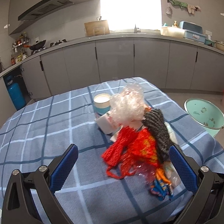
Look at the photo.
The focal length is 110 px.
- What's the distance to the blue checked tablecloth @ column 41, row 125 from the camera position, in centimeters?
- The blue checked tablecloth @ column 41, row 125 lies at roughly 39.5cm from the camera.
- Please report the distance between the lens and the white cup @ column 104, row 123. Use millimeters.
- The white cup @ column 104, row 123 lies at roughly 308mm from the camera.
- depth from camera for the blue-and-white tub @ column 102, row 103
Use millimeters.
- The camera sees the blue-and-white tub @ column 102, row 103 at a depth of 322mm.
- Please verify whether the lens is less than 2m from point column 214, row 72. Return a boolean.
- true
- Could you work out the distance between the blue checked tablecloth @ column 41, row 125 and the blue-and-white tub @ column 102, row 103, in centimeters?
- The Euclidean distance from the blue checked tablecloth @ column 41, row 125 to the blue-and-white tub @ column 102, row 103 measures 28.6cm.
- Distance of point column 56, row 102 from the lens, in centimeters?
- Looking through the camera, point column 56, row 102 is about 51.6cm away.
